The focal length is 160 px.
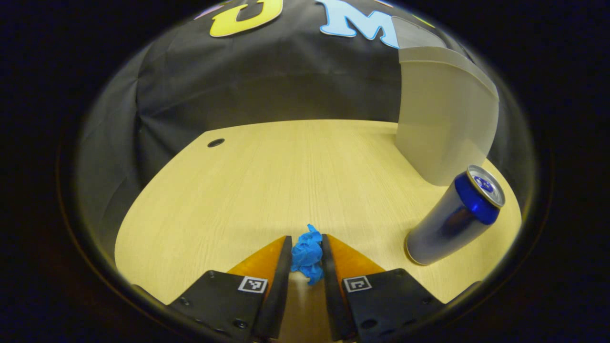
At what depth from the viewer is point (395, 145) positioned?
355 millimetres

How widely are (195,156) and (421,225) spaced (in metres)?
0.513

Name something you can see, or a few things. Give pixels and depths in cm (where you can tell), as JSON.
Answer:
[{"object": "wooden desktop", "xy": [267, 180], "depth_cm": 25.4}, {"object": "white garbage bin", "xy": [442, 119]}, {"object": "blue crumpled paper", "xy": [308, 253], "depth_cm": 11.5}]

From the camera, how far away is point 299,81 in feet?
1.355

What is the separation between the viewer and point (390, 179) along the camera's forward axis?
244 millimetres

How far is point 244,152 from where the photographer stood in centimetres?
34.6

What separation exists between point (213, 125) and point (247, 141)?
0.899ft

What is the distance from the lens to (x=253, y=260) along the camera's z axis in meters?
0.088

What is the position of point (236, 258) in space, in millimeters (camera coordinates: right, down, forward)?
(-82, 109, 140)

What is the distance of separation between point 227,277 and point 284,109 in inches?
21.58

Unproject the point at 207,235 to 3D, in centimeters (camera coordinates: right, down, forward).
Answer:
(-13.7, 9.2, 16.4)

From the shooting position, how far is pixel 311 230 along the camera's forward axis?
16.0 centimetres

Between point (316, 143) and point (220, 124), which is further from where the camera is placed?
point (220, 124)

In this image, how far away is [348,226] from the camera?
0.176 metres

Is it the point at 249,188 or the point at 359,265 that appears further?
the point at 249,188

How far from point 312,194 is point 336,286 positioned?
0.554 ft

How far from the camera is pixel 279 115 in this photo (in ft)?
1.659

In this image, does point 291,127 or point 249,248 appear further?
point 291,127
